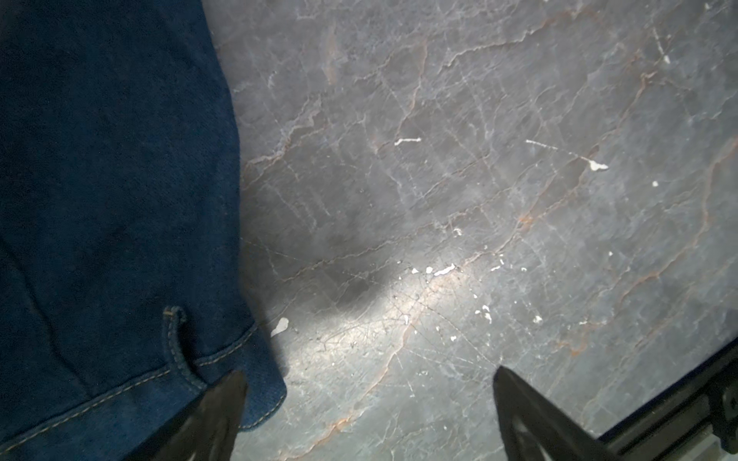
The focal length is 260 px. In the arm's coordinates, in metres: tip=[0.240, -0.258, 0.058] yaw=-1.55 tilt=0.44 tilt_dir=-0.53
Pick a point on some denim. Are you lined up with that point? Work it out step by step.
Denim: at (127, 320)
Where the gripper would land: (346, 321)
Offset right in the image ≈ -0.098 m
Offset up in the image ≈ 0.012 m
Image right, in the arm's axes = (cos(yaw), sin(yaw)) = (cos(-1.55), sin(-1.55)) = (0.021, -1.000)
Image up, in the arm's axes = (-sin(yaw), cos(yaw)) = (1.000, 0.021)
Move = offset right × image right + offset up × image up = -0.098 × (0.021, -1.000) + 0.012 × (1.000, 0.021) = (0.010, 0.098) m
Target = tip + move = (0.240, -0.258) + (0.010, 0.098) = (0.250, -0.160) m
Distance to move = √(0.010² + 0.098²) = 0.099 m
Lined up (within 0.02 m)? 0.099 ≥ 0.02, so no
